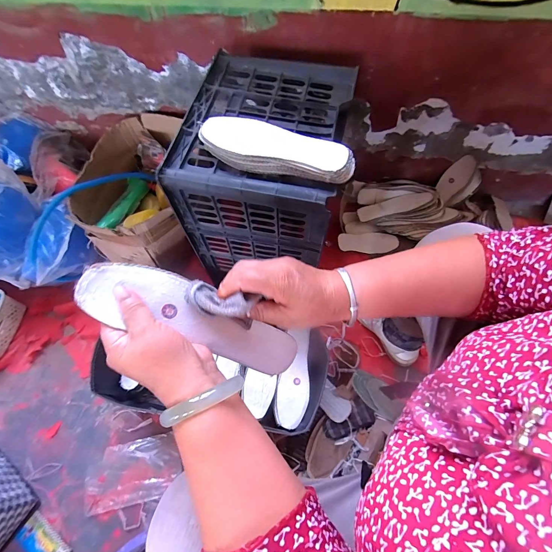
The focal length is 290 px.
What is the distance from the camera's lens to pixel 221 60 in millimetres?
583

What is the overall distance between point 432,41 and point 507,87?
0.212 metres

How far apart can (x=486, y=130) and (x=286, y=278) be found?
0.827 meters

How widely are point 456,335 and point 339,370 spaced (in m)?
0.372

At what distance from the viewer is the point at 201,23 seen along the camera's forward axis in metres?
0.639

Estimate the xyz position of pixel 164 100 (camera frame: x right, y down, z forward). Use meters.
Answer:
(-0.303, -0.477, 0.800)

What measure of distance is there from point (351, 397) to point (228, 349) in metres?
0.508

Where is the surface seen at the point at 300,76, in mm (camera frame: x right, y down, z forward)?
(47, -376, 553)

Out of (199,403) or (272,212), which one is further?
(272,212)

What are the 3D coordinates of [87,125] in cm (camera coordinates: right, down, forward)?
(-58.3, -46.3, 90.6)

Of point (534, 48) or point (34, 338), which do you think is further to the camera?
point (34, 338)

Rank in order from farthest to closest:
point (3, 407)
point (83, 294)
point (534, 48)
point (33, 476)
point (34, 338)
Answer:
point (34, 338)
point (3, 407)
point (33, 476)
point (534, 48)
point (83, 294)

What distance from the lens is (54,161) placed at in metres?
0.829

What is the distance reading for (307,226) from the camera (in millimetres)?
491

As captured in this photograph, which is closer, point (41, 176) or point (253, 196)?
point (253, 196)

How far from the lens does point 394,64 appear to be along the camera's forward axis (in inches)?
25.66

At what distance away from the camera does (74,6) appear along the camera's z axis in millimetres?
632

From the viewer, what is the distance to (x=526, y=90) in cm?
65.6

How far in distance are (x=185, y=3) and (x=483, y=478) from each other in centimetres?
87.8

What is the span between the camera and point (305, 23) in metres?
0.608

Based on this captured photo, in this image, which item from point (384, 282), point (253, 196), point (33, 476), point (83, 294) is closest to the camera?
point (83, 294)

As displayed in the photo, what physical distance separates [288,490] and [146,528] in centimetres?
61.8

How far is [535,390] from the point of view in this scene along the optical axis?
180 mm
